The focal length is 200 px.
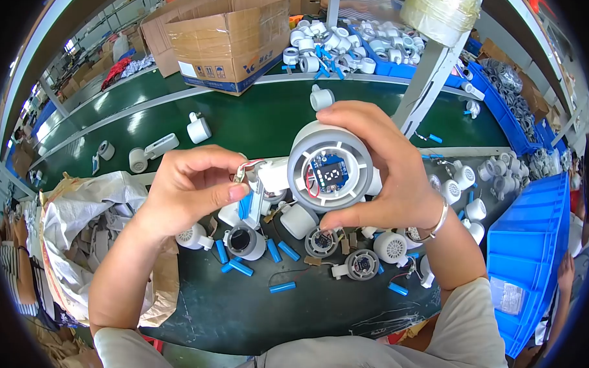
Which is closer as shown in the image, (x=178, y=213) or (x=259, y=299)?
(x=178, y=213)

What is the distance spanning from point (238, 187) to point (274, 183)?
0.03 metres

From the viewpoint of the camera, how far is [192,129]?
1.518 feet

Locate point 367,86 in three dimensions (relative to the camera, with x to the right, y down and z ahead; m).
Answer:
(0.301, -0.400, 0.709)

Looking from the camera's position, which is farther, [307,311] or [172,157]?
[307,311]

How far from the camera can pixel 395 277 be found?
13.56 inches

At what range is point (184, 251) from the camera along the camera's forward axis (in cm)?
37.9

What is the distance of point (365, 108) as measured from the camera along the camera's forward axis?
0.450 ft

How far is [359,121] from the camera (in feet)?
0.41

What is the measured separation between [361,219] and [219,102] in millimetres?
683

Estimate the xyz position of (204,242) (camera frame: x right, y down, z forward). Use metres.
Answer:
(-0.180, 0.118, 0.360)

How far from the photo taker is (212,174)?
191 mm

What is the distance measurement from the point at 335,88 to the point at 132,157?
0.72 metres

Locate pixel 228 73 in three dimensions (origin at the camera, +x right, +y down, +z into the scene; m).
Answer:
(-0.192, -0.321, 0.494)

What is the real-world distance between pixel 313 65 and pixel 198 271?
697 millimetres

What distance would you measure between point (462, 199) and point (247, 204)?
2.031ft

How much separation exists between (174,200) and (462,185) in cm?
61.4

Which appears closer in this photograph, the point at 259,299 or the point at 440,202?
the point at 440,202

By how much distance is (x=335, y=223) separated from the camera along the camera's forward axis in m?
0.14

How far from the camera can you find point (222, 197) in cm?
15.4

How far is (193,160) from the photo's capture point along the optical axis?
147 mm
